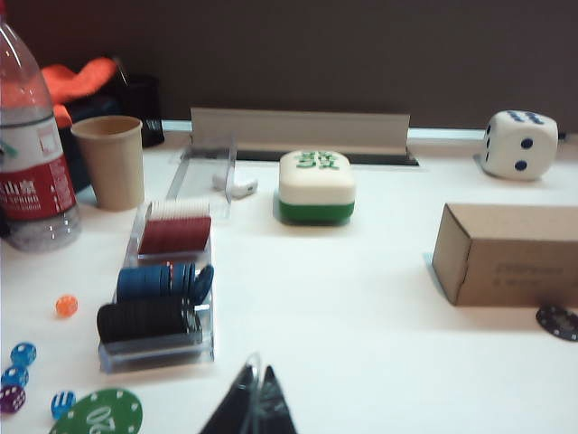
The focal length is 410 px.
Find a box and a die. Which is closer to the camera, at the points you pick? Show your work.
Box: at (500, 255), depth ≈ 32.8 cm
Die: at (520, 139), depth ≈ 56.3 cm
Compare the depths: 32.8 < 56.3
Answer: box
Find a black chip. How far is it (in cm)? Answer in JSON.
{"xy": [558, 321], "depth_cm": 33.6}
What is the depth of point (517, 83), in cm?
68.6
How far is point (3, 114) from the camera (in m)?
0.337
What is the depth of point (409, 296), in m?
0.362
